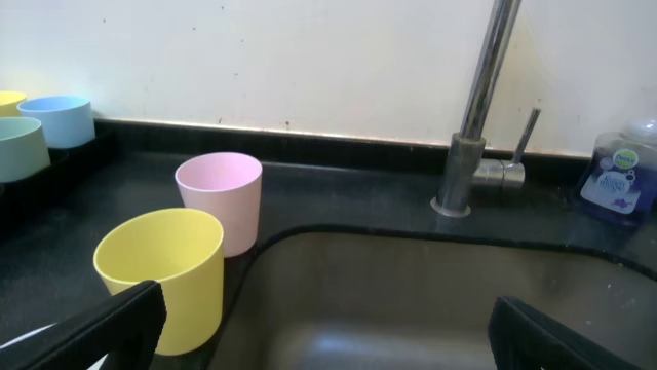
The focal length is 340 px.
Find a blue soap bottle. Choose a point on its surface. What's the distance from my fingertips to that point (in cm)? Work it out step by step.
Where the fingertips would meet: pixel (328, 307), depth ≈ 9.7 cm
Blue soap bottle: pixel (623, 175), depth ≈ 39.1 cm
Forward = object depth - fingertip depth = 39.1 - 9.7 = 29.4 cm
Right of the fingertips ≈ 34.8 cm
Down from the fingertips ≈ -5.0 cm
Total distance = sqrt(forward^2 + right^2 + down^2) = sqrt(29.4^2 + 34.8^2 + (-5.0)^2) = 45.8 cm
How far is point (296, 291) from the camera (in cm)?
31.5
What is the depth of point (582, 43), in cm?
41.6
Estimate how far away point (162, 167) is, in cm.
49.1
